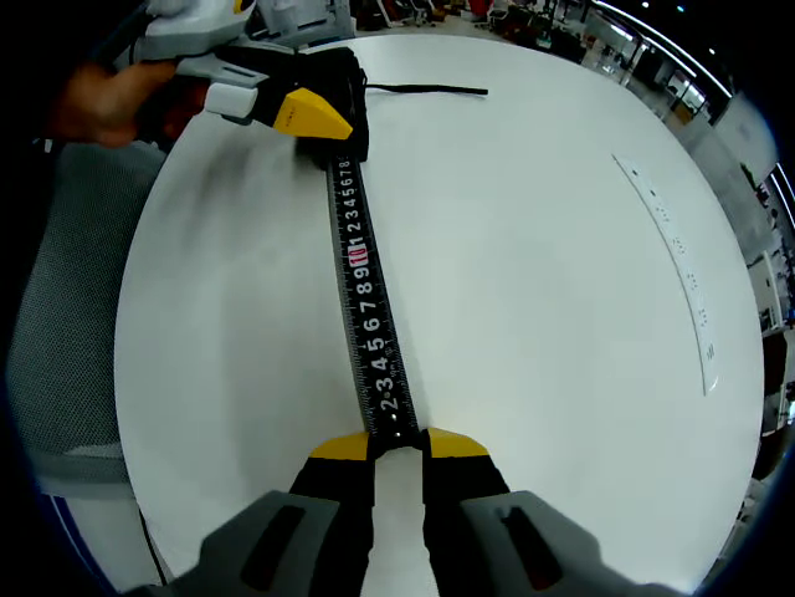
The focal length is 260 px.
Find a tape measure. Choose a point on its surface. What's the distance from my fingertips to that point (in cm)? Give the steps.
Where the fingertips would meet: at (408, 428), depth ≈ 12.5 cm
Tape measure: at (377, 361), depth ≈ 11.7 cm
Ahead = object depth - fingertip depth = 11.7 - 12.5 = -0.8 cm
Right of the fingertips ≈ -1.5 cm
Down from the fingertips ≈ -3.8 cm
Straight-line distance = sqrt(ahead^2 + right^2 + down^2) = sqrt((-0.8)^2 + (-1.5)^2 + (-3.8)^2) = 4.2 cm
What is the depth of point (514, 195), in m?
0.169
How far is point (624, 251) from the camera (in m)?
0.157
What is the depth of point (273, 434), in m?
0.124
